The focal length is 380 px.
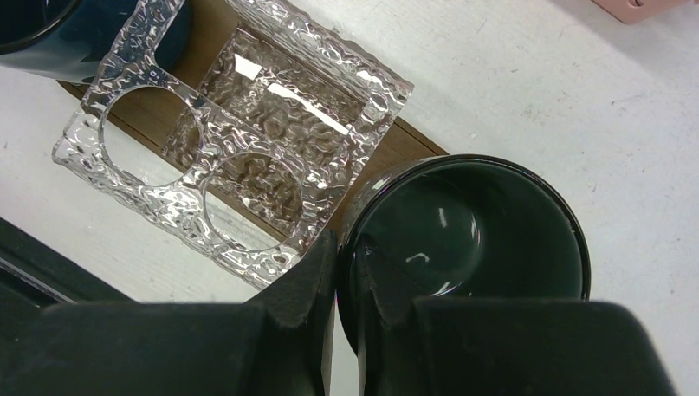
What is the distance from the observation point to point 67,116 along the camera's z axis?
0.242m

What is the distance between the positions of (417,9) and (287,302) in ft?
0.732

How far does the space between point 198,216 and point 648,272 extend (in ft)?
0.957

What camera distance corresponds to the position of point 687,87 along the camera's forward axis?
0.247m

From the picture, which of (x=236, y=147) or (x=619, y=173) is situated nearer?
(x=236, y=147)

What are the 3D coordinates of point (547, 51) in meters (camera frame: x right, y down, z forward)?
(0.131, -0.097, 0.243)

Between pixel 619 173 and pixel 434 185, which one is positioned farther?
pixel 619 173

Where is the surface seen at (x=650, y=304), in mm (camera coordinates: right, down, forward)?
(210, 75, 259)

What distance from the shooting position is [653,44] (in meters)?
0.244

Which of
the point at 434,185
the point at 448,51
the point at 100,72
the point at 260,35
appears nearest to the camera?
the point at 100,72

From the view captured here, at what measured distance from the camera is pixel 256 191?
219 mm

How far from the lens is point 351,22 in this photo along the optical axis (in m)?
0.240

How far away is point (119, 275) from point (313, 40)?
0.211 m

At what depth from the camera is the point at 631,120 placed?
248mm

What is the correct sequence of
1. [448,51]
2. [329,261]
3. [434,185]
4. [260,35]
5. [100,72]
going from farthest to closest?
[448,51]
[260,35]
[434,185]
[100,72]
[329,261]

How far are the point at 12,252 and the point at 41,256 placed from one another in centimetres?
1.9

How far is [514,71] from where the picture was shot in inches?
9.61

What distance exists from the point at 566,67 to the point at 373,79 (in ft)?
0.585

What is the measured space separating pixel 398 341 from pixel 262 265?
10.5 cm

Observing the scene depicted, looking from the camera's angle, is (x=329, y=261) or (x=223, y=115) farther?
(x=223, y=115)

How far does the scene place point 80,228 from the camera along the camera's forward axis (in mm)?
248

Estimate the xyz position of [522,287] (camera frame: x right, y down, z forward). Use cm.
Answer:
(7.0, 3.6, 15.1)

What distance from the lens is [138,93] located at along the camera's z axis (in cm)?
21.4
